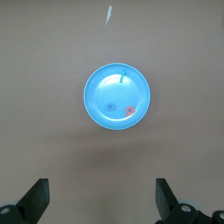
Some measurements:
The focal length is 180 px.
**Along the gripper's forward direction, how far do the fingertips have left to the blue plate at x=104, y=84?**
39.9 centimeters

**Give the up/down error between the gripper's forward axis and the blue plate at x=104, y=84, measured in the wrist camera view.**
Up 11.8 centimeters

